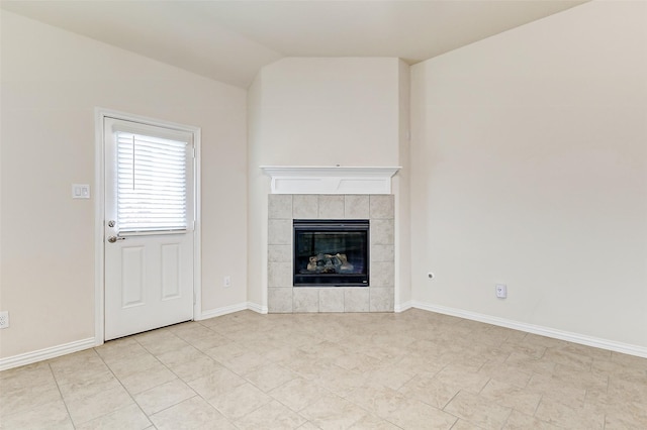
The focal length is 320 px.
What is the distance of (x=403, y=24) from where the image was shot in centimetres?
284

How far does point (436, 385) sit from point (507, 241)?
169cm

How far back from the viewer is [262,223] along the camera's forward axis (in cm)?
357

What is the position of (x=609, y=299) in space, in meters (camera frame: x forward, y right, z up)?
(2.59, 2.30, -0.68)

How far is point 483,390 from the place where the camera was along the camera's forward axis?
1985 millimetres

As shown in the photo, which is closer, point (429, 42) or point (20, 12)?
point (20, 12)

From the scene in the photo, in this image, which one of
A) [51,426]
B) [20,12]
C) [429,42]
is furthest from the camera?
[429,42]

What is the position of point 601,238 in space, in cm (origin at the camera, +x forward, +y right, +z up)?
(261, 225, -19)

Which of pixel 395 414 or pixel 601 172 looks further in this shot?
pixel 601 172

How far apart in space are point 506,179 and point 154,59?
3559 millimetres

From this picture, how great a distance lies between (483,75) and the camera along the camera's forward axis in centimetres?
318

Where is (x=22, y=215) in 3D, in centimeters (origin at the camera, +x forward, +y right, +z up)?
(240, -224, 0)

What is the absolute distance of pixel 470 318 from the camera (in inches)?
130

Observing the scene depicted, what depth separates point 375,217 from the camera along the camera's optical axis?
3570 mm

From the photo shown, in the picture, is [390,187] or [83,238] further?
[390,187]

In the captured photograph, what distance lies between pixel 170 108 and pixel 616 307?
4284 mm

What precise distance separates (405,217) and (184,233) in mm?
2400

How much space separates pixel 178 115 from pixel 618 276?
13.6 feet

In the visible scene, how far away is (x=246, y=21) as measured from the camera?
273cm

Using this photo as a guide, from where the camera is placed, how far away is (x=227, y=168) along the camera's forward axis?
3639 mm

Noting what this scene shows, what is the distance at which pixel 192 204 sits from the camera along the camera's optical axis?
3346 mm

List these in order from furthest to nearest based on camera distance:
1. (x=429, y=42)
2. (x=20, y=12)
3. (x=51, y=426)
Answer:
(x=429, y=42)
(x=20, y=12)
(x=51, y=426)

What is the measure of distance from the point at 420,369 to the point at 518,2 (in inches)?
115
